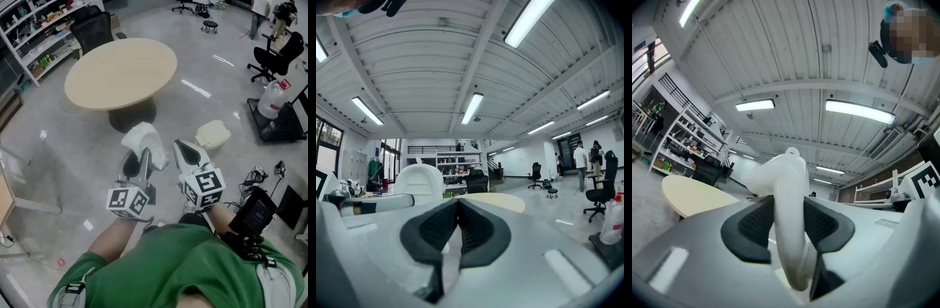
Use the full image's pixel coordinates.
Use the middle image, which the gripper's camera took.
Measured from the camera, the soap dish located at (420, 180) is 15.4 centimetres away.
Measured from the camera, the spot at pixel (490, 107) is 248.3 centimetres away.
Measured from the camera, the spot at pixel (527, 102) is 219.1 centimetres away.
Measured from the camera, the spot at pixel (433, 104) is 206.2 centimetres away.
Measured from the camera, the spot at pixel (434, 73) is 123.9 centimetres away.
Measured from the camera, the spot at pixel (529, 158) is 501.0 centimetres away.
